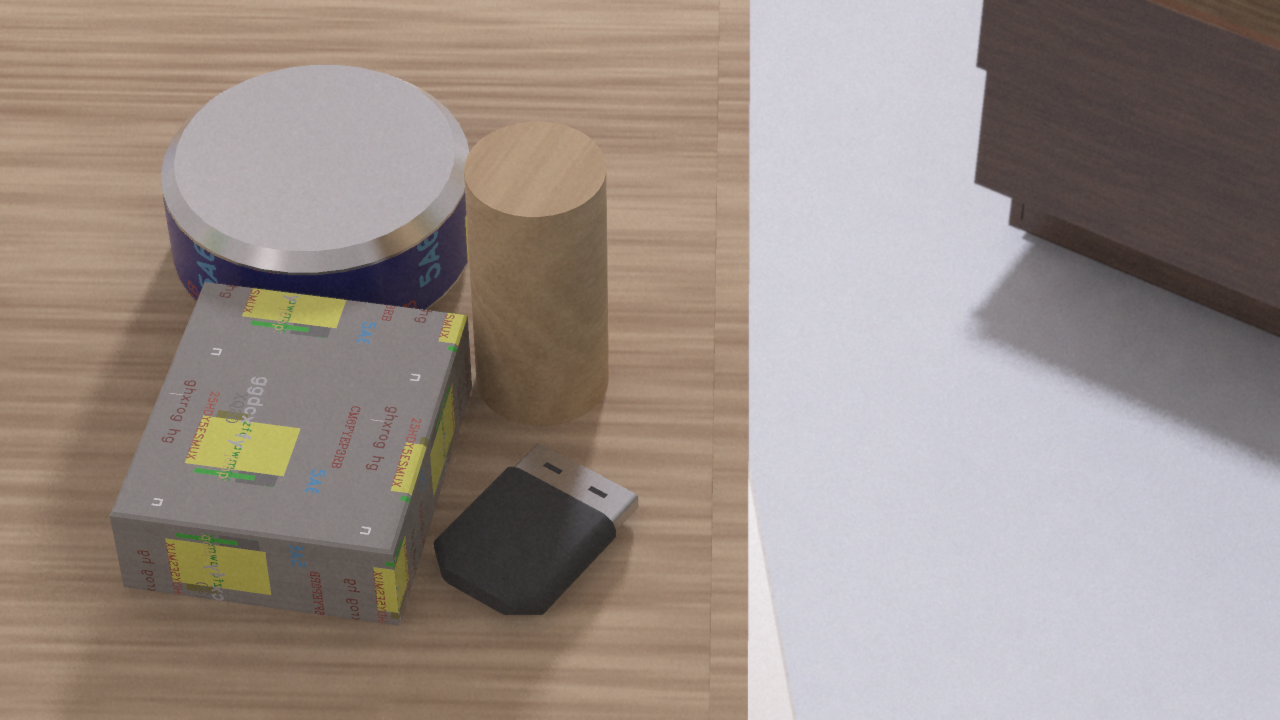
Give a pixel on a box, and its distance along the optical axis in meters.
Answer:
(295,454), 0.729 meters

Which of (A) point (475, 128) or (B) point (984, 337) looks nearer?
(A) point (475, 128)

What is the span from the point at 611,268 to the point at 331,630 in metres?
0.148

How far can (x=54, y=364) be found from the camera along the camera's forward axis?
2.597 feet

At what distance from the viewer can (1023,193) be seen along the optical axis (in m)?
2.613

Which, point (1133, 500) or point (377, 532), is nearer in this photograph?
point (377, 532)

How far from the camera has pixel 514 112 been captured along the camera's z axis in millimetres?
864

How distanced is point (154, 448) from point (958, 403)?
1992mm

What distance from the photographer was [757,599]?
52.07 inches

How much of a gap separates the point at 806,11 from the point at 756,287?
0.423 metres

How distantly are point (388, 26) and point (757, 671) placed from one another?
48.6cm

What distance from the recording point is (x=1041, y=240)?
2.831 meters

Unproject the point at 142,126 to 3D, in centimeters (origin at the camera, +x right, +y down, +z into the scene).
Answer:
(-14.7, -6.9, 86.0)

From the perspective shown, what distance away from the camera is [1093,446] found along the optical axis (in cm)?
264.1

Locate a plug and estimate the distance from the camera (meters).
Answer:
(532, 532), 0.737 meters

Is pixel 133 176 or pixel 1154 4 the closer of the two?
pixel 133 176

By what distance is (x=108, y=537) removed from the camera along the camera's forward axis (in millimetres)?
748

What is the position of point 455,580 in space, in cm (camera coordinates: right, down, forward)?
(-4.6, 5.5, 73.2)

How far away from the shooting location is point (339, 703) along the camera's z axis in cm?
71.1
